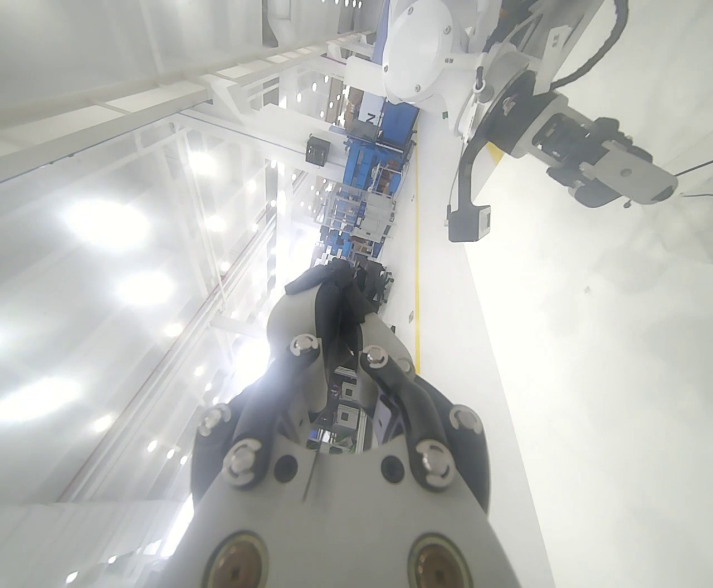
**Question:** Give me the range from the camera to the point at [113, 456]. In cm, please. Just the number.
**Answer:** 954.3

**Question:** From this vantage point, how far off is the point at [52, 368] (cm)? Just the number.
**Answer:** 688.6

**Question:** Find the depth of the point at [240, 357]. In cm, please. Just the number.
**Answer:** 1196.4

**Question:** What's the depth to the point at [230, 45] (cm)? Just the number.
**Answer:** 797.5

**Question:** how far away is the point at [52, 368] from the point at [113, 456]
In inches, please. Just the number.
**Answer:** 197.5

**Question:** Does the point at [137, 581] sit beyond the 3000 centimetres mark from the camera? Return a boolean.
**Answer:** False

